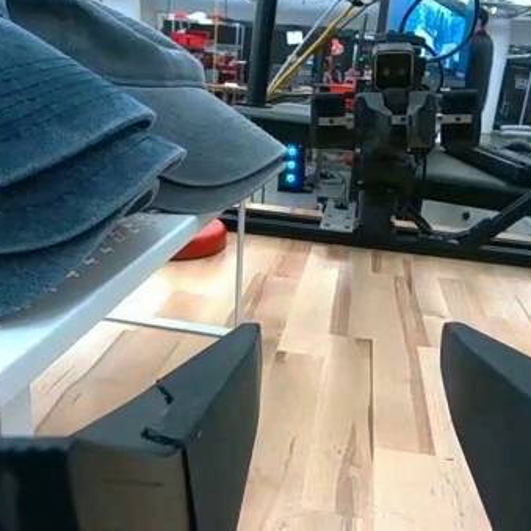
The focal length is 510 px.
What's the left/right, up/down, in/out move that gets the jaws onto the hat at (99,36), in inches?
Answer: For the jaws to reach the hat at (99,36), they need to travel 4.8 inches left, 2.9 inches up and 7.8 inches forward.
